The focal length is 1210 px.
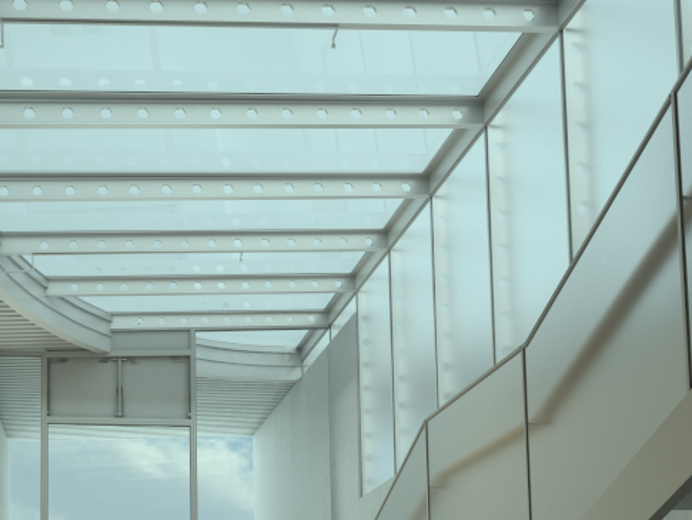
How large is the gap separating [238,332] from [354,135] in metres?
6.10

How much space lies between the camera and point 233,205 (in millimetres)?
13117

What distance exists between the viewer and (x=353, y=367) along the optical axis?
618 inches

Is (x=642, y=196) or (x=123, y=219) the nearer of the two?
(x=642, y=196)

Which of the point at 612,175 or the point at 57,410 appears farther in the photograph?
the point at 57,410

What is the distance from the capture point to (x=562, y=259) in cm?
912

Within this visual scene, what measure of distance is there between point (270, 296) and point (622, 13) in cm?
883

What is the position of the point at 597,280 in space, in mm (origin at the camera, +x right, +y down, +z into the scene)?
(927, 84, 4587)

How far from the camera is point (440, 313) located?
12125 millimetres

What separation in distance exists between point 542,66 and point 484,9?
719 mm

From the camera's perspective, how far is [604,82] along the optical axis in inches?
342

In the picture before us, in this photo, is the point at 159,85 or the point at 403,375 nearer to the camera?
the point at 159,85

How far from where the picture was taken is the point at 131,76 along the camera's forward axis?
33.2 ft

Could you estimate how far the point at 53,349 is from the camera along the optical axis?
16.5 metres

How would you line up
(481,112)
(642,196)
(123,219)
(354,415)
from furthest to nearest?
(354,415), (123,219), (481,112), (642,196)

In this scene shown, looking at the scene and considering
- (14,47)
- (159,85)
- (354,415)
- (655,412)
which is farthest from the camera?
(354,415)

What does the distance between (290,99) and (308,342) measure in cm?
700

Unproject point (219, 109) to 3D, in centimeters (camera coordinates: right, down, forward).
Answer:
(-106, -120, 1065)

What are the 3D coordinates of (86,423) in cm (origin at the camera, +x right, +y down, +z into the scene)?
(-350, 217, 1625)

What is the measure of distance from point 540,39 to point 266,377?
325 inches

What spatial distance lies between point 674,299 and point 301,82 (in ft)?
22.4

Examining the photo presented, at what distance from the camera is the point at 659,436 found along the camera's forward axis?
3932 millimetres

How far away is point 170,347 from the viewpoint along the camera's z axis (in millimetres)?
16879
